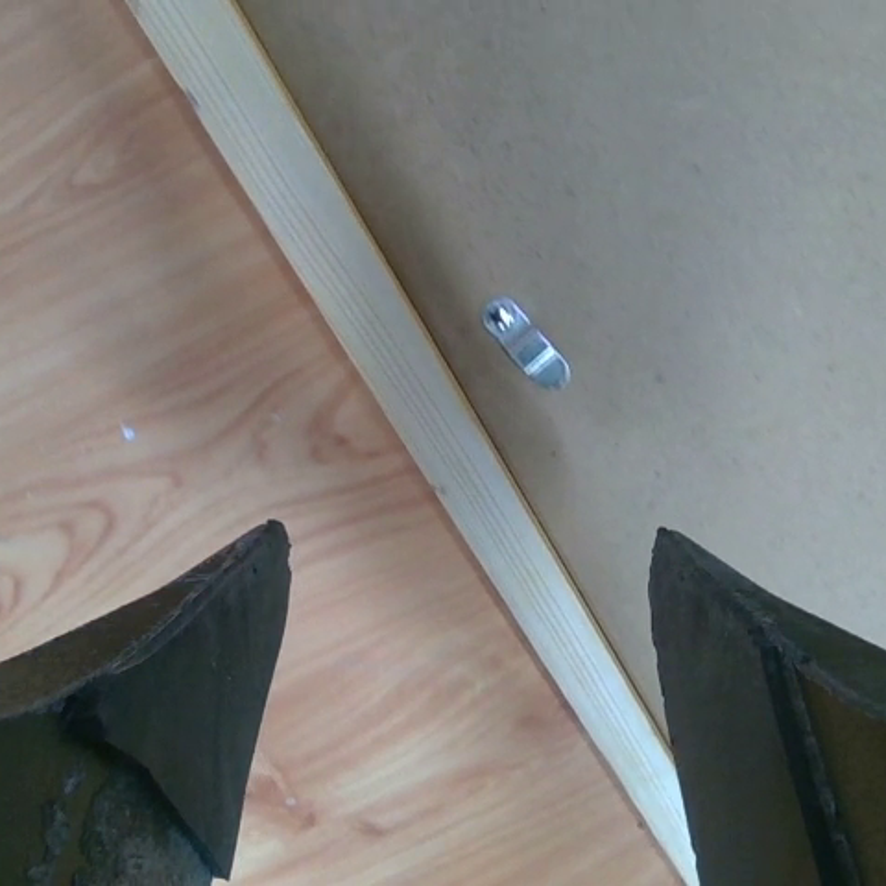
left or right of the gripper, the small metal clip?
Right.
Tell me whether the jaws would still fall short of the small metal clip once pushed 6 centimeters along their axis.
No.
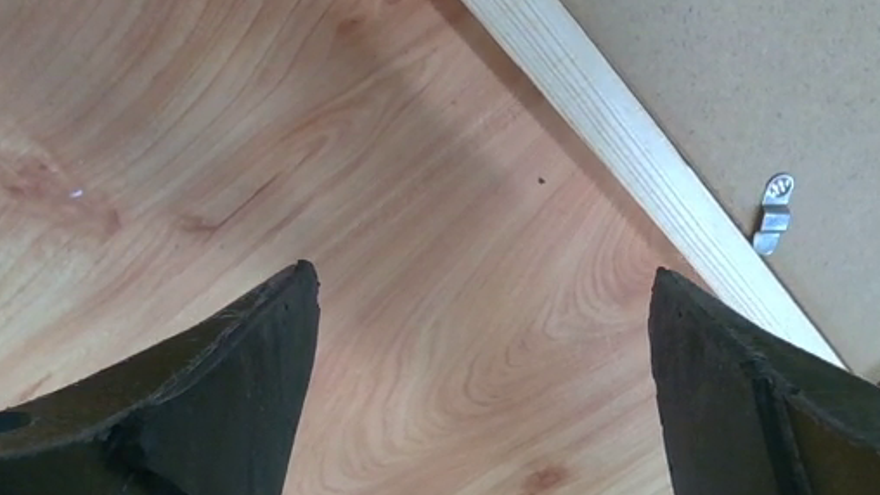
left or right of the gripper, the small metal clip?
Right.
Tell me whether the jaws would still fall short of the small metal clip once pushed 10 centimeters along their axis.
No.
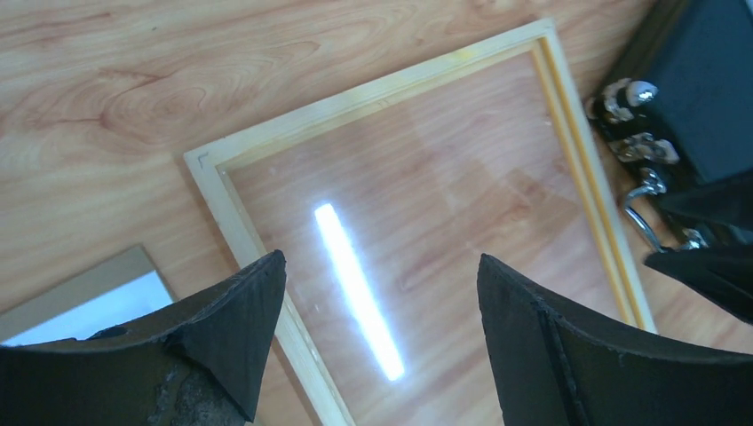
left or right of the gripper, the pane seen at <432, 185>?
Right.
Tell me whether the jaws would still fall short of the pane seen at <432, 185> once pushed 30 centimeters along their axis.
No.
